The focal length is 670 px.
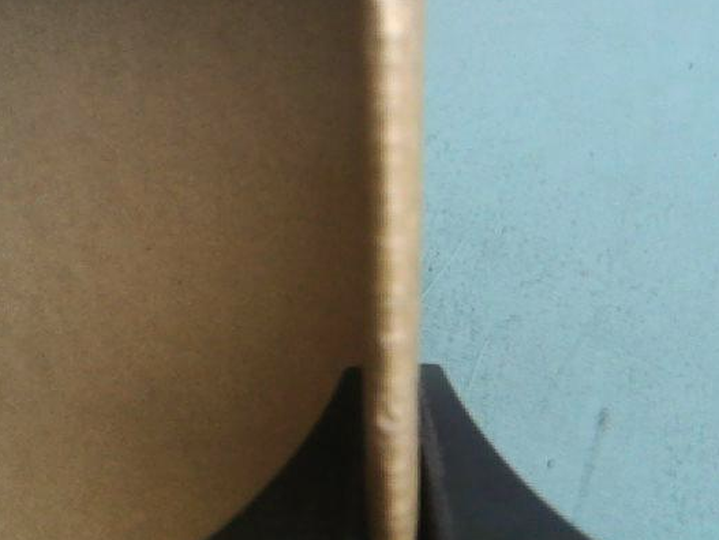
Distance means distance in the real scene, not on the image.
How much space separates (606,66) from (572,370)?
0.180m

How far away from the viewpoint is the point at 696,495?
35.7cm

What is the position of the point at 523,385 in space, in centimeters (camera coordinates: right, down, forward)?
(8.7, 6.1, 35.7)

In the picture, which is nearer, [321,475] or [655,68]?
[321,475]

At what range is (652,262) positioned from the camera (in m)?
0.374

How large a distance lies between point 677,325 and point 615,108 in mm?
129

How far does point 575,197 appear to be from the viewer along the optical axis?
0.376 meters

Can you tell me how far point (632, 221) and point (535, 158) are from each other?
2.57 inches

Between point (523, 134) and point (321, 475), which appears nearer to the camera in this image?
point (321, 475)

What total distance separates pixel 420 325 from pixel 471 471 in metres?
0.271

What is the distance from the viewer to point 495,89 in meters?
0.381

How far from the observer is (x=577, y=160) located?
37.9cm

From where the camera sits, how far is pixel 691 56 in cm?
39.7

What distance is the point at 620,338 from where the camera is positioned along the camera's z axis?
1.200ft

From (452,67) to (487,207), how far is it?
8.4 centimetres

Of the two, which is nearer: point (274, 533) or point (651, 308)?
point (274, 533)

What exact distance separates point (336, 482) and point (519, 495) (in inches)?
0.86

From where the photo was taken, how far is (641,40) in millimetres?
395

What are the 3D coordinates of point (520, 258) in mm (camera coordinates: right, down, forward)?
(88, -6, 367)

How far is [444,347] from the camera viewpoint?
356 millimetres

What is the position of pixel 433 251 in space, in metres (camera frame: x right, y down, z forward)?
(0.040, -0.010, 0.363)
